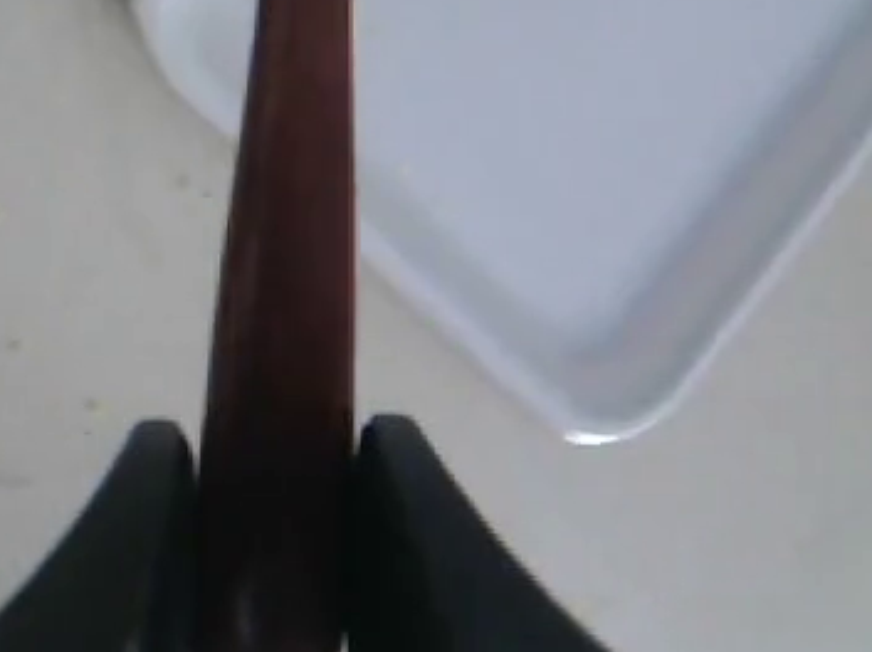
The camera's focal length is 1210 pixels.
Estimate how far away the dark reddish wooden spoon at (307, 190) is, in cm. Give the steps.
Actual size ≈ 1.1 cm
Opposite edges: (234, 186), (355, 193)
Size in the image = √((355 − 234)² + (193 − 186)²) = 121 px
Distance = focal length × actual size ÷ size in the image = 1210 × 1.1 ÷ 121 = 11.0 cm
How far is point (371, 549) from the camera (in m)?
0.098
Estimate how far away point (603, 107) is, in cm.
30.2
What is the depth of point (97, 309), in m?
0.258
